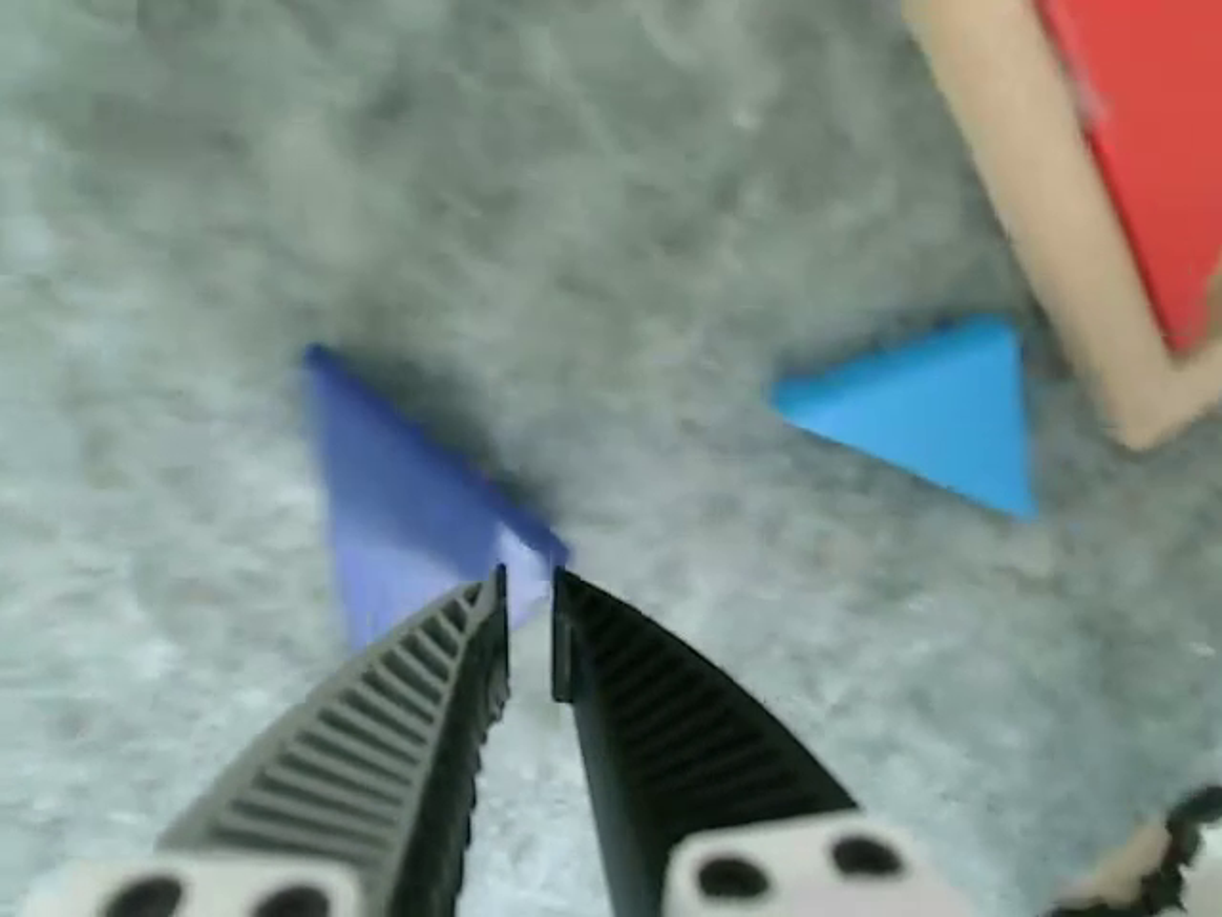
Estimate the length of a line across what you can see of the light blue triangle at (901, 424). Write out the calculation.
Real size ≈ 3.5 cm
Edge pixels: (811, 432), (1026, 414)
Size in pixels = sqrt((1026 - 811)^2 + (432 - 414)^2) = 216 px
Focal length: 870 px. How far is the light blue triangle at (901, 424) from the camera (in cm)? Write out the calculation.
Depth = focal length * real size / size in pixels = 870 * 3.5 / 216 = 14.1 cm
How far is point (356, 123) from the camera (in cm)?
11.9
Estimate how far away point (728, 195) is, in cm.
12.6
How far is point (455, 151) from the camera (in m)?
0.121
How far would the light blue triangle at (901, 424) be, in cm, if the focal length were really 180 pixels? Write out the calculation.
Depth = focal length * real size / size in pixels = 180 * 3.5 / 216 = 2.9 cm
